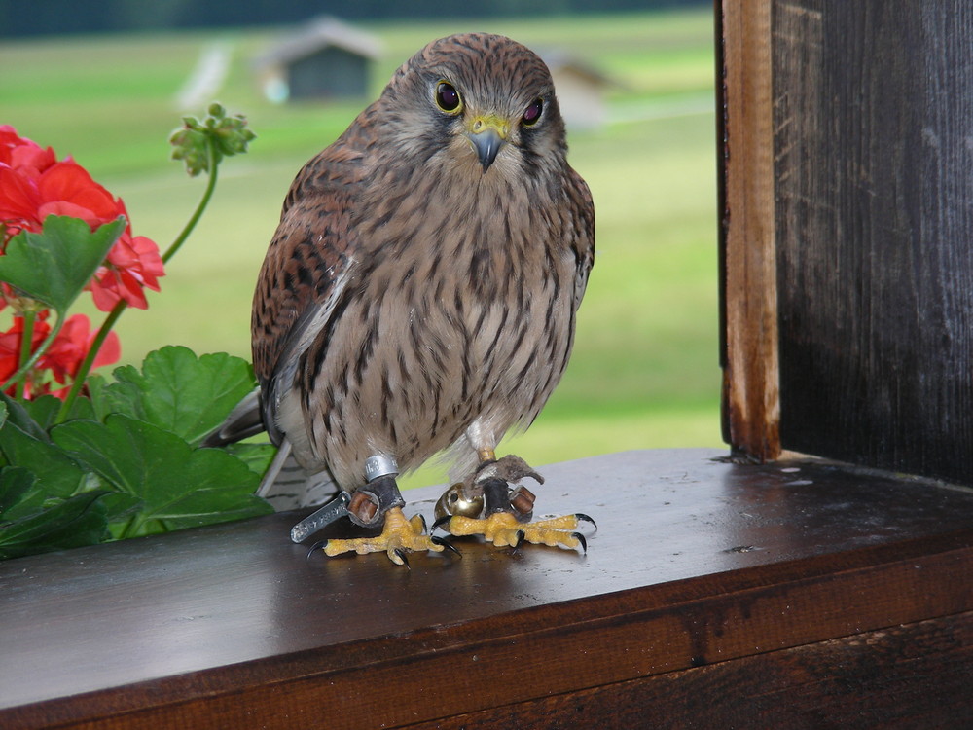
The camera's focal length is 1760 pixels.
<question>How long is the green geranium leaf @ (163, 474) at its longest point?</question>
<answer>8.1 cm</answer>
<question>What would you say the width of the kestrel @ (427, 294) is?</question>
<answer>11.2 cm</answer>
